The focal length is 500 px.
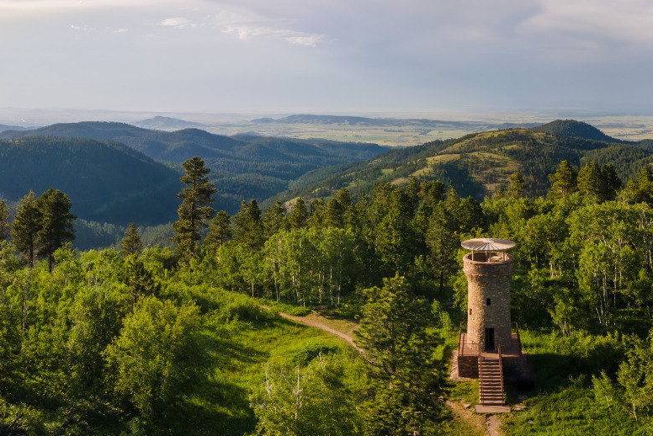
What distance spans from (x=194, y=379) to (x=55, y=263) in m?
42.3

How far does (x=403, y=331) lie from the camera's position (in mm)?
25283

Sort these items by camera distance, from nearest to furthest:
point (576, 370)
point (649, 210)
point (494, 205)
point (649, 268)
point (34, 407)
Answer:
point (34, 407)
point (576, 370)
point (649, 268)
point (649, 210)
point (494, 205)

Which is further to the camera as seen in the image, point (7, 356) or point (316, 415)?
point (7, 356)

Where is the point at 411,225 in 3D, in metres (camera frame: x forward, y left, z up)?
(65.59, -11.13, -0.95)

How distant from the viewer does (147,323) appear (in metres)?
30.1

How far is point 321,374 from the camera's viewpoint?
23162 mm

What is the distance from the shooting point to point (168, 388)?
31.5 metres

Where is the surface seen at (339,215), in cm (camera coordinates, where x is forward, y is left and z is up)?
(7545, -202, 42)

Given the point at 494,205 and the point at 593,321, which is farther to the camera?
the point at 494,205

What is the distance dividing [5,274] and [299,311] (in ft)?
85.8

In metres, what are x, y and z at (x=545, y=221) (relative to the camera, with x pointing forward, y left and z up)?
(53.50, -23.81, -0.42)

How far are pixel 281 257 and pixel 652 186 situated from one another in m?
54.0

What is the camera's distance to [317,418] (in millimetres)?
21208

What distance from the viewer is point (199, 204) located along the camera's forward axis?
6746cm

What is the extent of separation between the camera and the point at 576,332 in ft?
111

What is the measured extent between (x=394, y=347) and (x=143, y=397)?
14750 mm

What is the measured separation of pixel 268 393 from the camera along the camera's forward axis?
70.5ft

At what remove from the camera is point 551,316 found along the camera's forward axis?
37558 mm

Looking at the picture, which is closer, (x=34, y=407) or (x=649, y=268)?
(x=34, y=407)

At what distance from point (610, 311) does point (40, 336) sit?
4017cm

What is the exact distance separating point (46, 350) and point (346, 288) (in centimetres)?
3465

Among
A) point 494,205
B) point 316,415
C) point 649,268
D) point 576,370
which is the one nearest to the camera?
point 316,415
